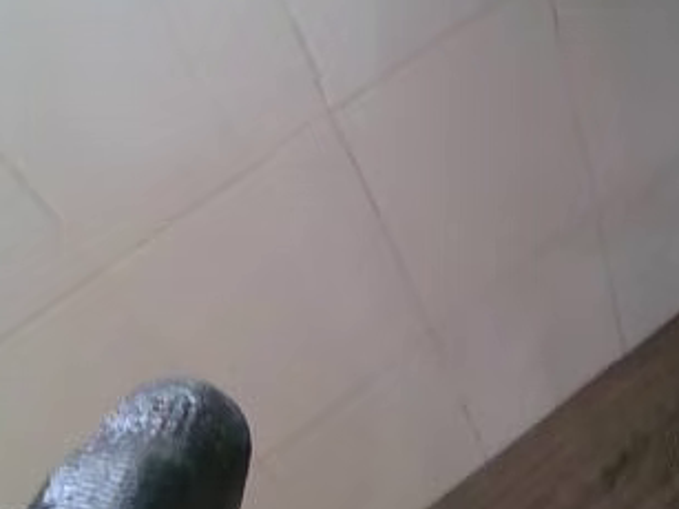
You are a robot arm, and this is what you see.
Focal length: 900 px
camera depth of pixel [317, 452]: 80 cm
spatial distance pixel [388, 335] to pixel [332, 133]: 21 cm
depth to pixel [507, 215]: 77 cm
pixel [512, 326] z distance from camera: 84 cm
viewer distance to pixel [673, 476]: 83 cm
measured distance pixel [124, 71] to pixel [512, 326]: 44 cm
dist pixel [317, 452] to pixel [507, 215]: 27 cm
